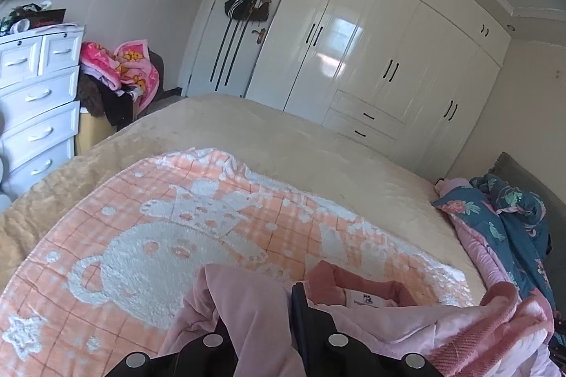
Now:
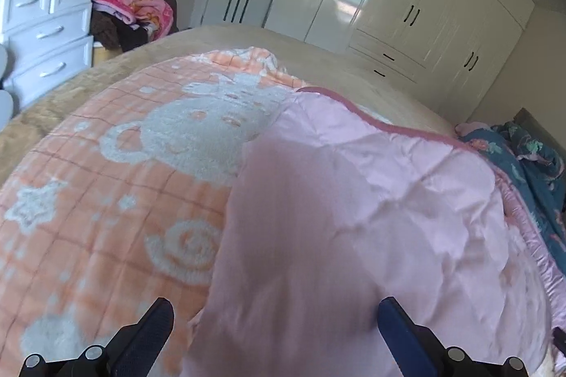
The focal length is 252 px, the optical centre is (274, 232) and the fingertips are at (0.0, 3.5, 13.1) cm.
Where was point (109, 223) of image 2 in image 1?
[82, 362]
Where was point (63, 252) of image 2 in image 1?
out of view
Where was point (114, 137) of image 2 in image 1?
[79, 274]
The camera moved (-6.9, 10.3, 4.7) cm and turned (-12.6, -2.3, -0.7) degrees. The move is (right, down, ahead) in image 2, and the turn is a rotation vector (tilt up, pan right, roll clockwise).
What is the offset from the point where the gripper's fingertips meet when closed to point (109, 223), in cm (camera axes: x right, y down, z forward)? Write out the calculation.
Match in image 1: (82, 362)
Lens distortion: too large to triangulate
Depth by eye ~ 17.8 cm
Right of the camera ~ -13.7 cm
Down from the camera ~ -0.7 cm
From the fingertips = (right, down, depth) - fingertips = (-13.7, -0.7, 17.8) - (0.0, 3.5, 13.1) = (-13.7, -4.2, 4.7) cm
Would closing now pinch that exact spot? no
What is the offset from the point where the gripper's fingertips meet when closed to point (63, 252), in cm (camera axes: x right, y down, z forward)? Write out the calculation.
Match in image 1: out of view, so can't triangulate
Depth by eye ~ 14.7 cm
Right of the camera ~ -16.6 cm
Down from the camera ~ 1.5 cm
From the fingertips = (right, down, depth) - fingertips = (-16.6, 1.5, 14.7) - (0.0, 3.5, 13.1) = (-16.6, -2.0, 1.6) cm
Would closing now pinch that exact spot? no
